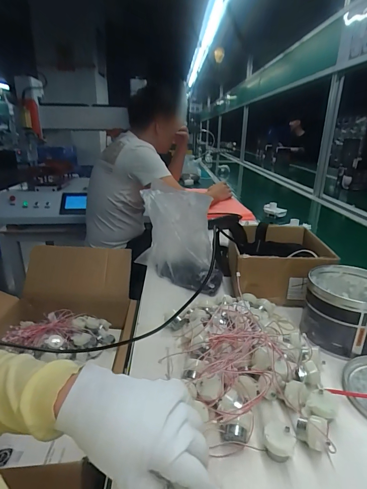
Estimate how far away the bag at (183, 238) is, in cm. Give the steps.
Opposite edges: (155, 181), (213, 295)
True span ~ 30.0 cm
Apparent span = sqrt((213 - 155)**2 + (295 - 181)**2) = 128 px
Focal length ~ 300 px
Depth = focal length * true span / apparent span = 300 * 30.0 / 128 = 70.3 cm
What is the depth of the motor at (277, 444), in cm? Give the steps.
Opposite edges: (278, 420), (278, 462)
True span ~ 4.4 cm
Apparent span = 462 - 420 = 42 px
Depth = focal length * true span / apparent span = 300 * 4.4 / 42 = 31.4 cm
